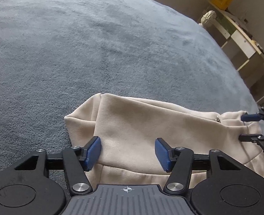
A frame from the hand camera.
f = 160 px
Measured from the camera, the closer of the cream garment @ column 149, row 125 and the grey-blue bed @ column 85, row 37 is the cream garment.
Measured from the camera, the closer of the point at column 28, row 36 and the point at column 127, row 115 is the point at column 127, row 115.
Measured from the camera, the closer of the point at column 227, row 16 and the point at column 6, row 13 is the point at column 6, row 13.
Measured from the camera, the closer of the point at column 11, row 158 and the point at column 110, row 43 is the point at column 11, row 158.
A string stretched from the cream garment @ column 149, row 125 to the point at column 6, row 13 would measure 15.7 inches.
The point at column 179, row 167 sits 3.1 inches from the camera.
